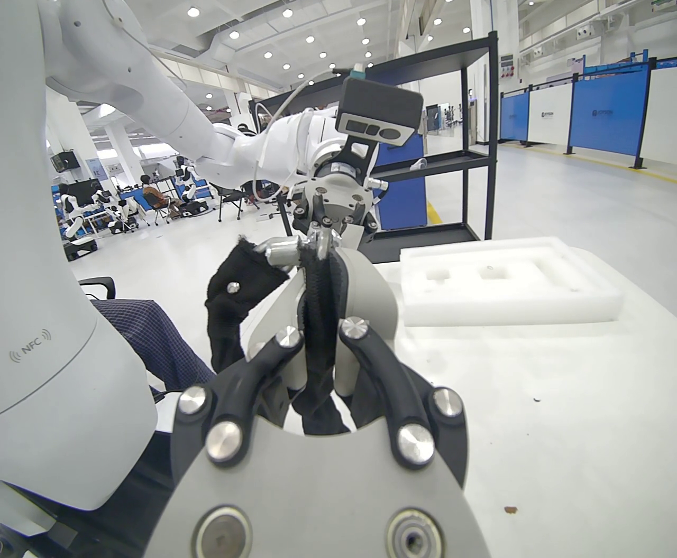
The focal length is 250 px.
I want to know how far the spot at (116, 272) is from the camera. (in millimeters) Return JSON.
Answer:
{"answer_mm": 2867}
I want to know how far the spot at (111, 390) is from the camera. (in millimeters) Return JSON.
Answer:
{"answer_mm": 293}
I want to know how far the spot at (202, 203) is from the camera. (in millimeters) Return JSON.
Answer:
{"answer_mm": 4695}
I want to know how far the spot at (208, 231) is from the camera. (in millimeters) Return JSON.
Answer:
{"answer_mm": 3740}
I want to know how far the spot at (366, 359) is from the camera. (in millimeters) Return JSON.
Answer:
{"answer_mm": 78}
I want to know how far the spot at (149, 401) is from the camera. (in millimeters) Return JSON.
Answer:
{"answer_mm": 359}
